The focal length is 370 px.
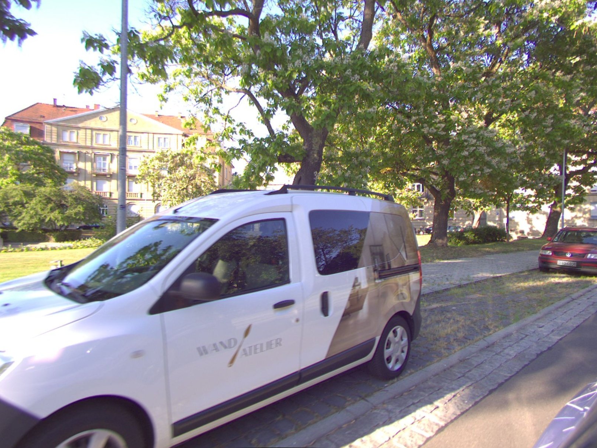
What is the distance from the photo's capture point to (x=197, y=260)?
383 centimetres

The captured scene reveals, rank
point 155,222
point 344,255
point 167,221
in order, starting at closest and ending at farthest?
1. point 167,221
2. point 155,222
3. point 344,255

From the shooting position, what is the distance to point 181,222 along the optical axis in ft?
8.56

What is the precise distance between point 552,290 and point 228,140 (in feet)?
34.1

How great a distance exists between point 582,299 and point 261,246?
25.1 feet

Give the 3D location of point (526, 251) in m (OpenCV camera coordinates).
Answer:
(11.23, 1.29, 18.95)

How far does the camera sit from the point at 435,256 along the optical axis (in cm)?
1400

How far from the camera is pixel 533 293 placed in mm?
8219

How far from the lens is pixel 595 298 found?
7.78 meters

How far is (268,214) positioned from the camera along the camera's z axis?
2.79 meters

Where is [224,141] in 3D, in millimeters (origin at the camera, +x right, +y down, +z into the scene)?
(-2948, -3099, 14355)

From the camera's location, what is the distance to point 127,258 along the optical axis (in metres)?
2.42

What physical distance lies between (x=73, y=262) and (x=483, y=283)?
28.9 feet

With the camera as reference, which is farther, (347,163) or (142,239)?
(347,163)

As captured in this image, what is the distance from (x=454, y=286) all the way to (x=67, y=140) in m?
70.7

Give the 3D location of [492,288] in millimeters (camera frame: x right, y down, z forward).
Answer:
(4337, 1383, 8556)

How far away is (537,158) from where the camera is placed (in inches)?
855

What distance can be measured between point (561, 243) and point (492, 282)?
4.10 meters

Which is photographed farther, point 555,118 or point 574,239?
point 555,118

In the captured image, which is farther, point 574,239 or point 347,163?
point 574,239

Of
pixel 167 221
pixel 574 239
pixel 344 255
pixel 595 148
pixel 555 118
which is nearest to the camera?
pixel 167 221

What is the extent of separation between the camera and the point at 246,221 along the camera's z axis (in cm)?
261

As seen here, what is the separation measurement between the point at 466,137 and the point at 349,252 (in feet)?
38.6
